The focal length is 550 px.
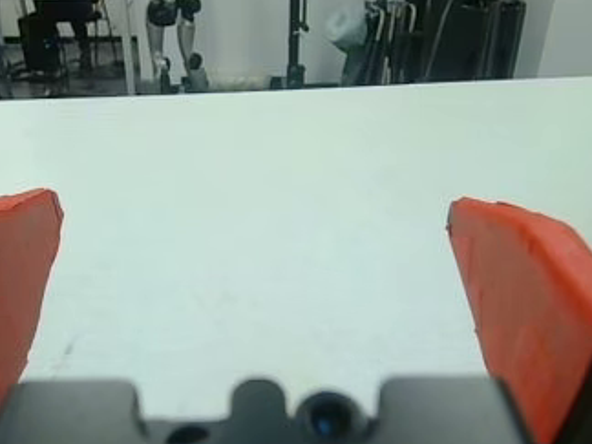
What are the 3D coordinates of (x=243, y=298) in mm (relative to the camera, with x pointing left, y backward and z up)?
(26, -273, -39)

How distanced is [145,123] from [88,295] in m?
0.36

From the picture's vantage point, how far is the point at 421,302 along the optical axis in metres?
0.28

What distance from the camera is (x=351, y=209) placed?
15.31 inches

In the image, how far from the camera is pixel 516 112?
644 millimetres

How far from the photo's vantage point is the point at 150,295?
27.3 centimetres

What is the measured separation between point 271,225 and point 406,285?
4.10 inches

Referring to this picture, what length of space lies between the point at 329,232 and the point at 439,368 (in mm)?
138

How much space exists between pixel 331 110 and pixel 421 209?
29.7 centimetres

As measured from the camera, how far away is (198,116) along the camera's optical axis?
62.7 cm

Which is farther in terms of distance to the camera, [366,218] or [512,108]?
[512,108]

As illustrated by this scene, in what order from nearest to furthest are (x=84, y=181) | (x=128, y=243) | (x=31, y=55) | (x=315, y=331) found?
(x=315, y=331), (x=128, y=243), (x=84, y=181), (x=31, y=55)

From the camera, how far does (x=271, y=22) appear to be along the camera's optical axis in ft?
9.95

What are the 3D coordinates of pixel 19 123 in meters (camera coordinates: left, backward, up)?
(0.301, -0.587, 0.108)

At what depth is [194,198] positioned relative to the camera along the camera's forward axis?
0.40 m

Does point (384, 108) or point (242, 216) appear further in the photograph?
point (384, 108)

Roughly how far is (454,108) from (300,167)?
0.890 ft

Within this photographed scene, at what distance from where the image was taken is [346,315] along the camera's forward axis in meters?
0.26

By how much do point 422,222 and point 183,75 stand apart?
2495mm

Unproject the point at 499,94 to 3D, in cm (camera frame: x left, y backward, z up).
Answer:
(-25.6, -72.6, 16.0)

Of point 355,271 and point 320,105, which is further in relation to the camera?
point 320,105

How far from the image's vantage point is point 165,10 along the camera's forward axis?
2601 millimetres

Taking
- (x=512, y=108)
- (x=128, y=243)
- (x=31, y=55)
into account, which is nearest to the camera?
(x=128, y=243)
